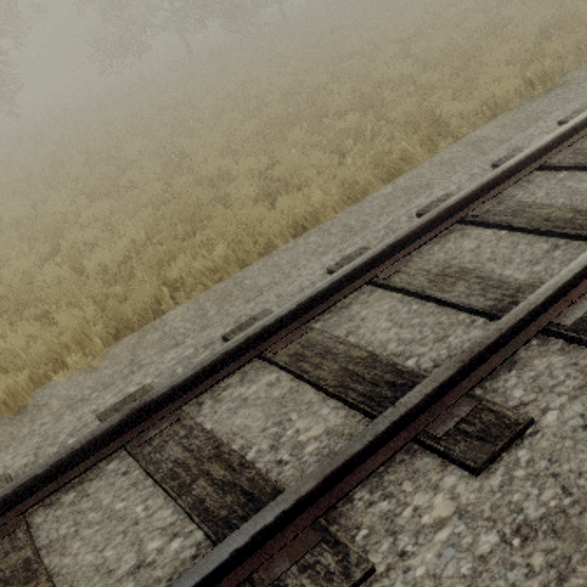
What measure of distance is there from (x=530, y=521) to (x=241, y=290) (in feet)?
12.5

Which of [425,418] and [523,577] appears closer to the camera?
[523,577]

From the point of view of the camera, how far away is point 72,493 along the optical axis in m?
3.48

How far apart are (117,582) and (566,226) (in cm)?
426

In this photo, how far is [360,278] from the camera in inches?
192

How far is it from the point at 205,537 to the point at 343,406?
4.01 feet

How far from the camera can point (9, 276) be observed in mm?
8564

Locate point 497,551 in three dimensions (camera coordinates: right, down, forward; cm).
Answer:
(93, 119, 251)

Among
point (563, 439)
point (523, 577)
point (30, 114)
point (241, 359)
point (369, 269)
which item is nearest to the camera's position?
point (523, 577)

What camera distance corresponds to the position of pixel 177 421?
3.80 metres

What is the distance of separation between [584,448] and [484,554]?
32.6 inches

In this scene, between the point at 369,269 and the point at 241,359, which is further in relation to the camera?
the point at 369,269

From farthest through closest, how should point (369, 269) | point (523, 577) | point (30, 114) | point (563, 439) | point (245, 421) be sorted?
point (30, 114), point (369, 269), point (245, 421), point (563, 439), point (523, 577)

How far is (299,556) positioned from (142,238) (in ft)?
22.4

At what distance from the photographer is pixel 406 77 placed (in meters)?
13.5

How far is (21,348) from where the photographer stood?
613cm

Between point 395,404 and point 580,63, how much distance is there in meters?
8.83

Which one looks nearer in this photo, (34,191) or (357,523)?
(357,523)

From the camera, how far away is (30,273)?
8767mm

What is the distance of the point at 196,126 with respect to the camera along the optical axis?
15.8m

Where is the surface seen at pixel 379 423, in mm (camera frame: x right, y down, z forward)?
(464, 725, 3042)

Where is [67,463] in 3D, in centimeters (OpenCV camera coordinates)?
(-153, 115, 354)

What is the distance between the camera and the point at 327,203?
7.18m
